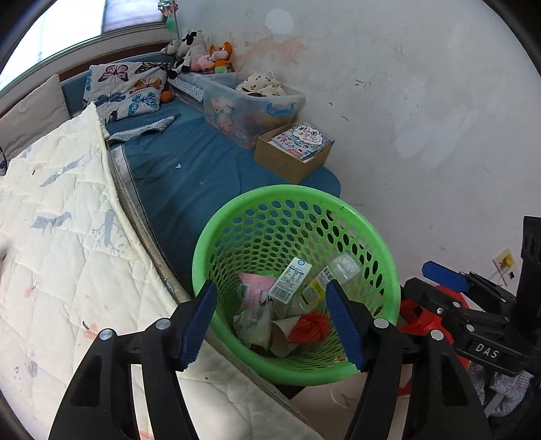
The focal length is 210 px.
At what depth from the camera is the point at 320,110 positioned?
771 millimetres

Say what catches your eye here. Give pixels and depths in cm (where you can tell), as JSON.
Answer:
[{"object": "blue mattress", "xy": [189, 173], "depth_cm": 67.7}, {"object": "green perforated basket", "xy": [236, 217], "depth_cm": 27.9}, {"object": "quilted white bed cover", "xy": [57, 243]}, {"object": "clear storage bin", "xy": [251, 105]}, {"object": "pink wrapper", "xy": [254, 281], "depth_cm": 37.6}, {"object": "small carton", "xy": [291, 280], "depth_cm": 37.6}]

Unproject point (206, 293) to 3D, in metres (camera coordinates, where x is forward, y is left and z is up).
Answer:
(0.100, 0.032, -0.032)

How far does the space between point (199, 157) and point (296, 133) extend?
0.41m

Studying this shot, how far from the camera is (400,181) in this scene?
2.191 feet

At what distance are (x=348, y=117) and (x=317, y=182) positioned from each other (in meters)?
0.30

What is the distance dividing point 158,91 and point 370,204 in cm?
140.9

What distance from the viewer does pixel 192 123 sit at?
2.930ft

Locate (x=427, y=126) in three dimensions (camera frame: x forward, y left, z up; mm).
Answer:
(489, -537, 352)

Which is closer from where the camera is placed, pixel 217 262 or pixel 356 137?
pixel 217 262

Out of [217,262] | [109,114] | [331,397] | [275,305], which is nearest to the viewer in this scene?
[217,262]

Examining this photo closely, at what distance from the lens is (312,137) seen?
79.6 centimetres

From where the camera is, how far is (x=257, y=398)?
0.12 metres

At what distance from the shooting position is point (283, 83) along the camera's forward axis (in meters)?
0.81

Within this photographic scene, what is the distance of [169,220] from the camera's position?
556mm

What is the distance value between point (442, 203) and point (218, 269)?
2.559 ft

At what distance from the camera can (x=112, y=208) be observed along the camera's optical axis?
18.3 cm

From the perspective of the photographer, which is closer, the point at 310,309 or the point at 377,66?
the point at 310,309
